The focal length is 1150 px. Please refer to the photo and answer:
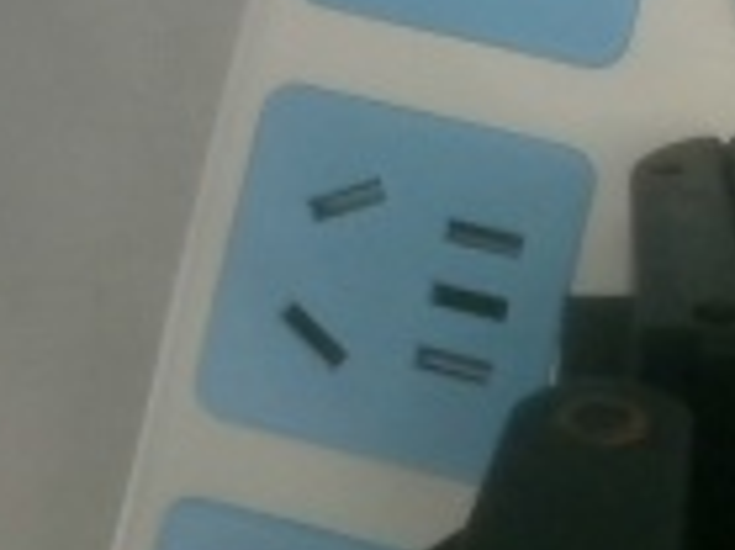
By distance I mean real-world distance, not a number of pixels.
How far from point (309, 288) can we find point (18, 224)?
0.185 feet

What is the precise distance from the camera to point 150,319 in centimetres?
15.5

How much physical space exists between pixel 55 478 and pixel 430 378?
65 millimetres

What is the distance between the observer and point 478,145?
0.11 metres

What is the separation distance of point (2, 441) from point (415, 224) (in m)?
0.07

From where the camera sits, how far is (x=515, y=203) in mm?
110

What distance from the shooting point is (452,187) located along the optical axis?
0.11m

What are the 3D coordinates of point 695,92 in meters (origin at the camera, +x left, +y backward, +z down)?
(-0.030, -0.103, -0.017)

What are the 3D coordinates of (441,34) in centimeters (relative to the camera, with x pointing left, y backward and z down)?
(-0.7, -11.3, -2.4)

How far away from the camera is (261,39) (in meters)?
0.12

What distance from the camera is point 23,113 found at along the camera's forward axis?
15.8cm

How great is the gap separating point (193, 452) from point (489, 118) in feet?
0.15

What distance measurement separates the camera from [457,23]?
4.40 inches

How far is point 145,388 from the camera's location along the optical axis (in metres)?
0.16

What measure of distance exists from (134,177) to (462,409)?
6.3 centimetres

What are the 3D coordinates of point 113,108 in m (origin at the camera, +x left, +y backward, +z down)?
(0.031, -0.155, -0.022)

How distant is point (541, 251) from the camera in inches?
4.28

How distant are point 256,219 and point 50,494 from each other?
0.191ft
